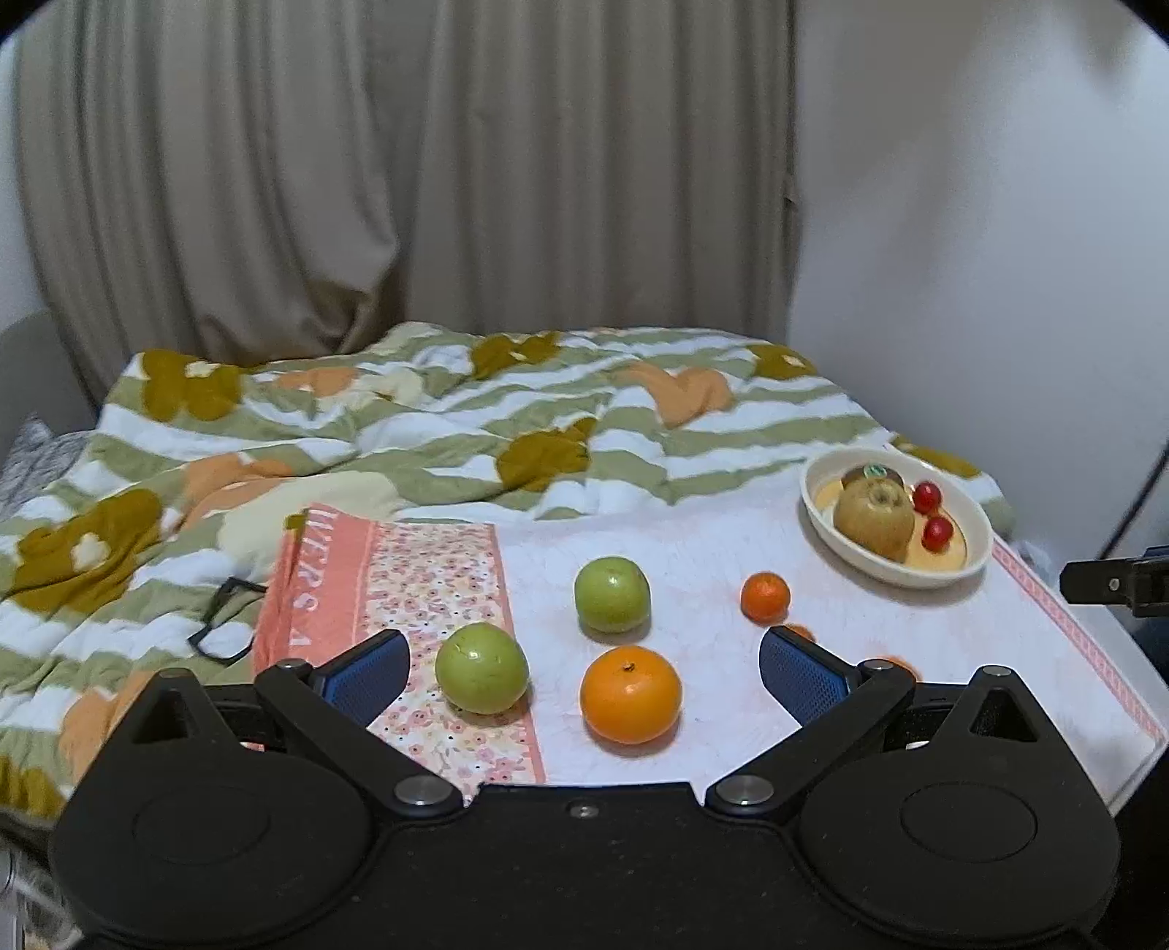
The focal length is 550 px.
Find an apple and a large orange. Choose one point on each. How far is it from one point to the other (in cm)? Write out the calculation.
Apple: at (481, 668), depth ~ 29.5 cm
Large orange: at (630, 690), depth ~ 28.3 cm
Difference across the image ~ 8.4 cm
Depth difference = 29.5 - 28.3 = 1.2 cm
Straight-line distance = sqrt(difference across the image**2 + depth difference**2) = sqrt(8.4**2 + 1.2**2) = 8.5 cm
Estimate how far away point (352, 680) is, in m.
0.11
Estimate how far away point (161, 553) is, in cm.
66.9
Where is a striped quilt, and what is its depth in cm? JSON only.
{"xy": [436, 424], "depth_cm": 92.0}
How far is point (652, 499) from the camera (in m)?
0.78
